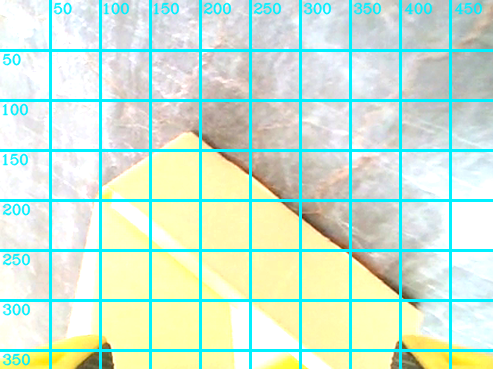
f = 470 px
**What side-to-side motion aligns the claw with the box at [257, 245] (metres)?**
0.002 right

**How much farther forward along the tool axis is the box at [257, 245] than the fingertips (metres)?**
0.052

